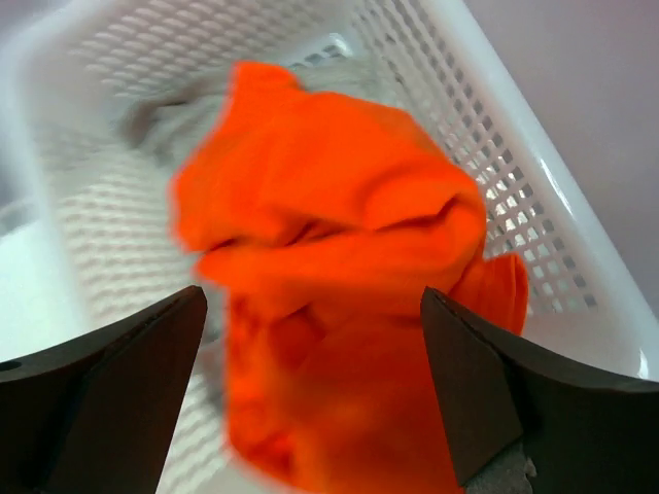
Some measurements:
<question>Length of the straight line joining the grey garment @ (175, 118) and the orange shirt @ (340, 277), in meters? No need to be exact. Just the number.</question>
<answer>0.21</answer>
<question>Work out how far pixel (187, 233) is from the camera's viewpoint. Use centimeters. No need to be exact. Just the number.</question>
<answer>24</answer>
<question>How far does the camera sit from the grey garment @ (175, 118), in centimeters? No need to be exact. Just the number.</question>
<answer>31</answer>
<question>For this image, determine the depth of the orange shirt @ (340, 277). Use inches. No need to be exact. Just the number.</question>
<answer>7</answer>
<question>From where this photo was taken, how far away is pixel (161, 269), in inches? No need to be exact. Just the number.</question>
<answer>11</answer>
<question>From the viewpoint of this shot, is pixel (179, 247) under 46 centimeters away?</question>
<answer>Yes</answer>
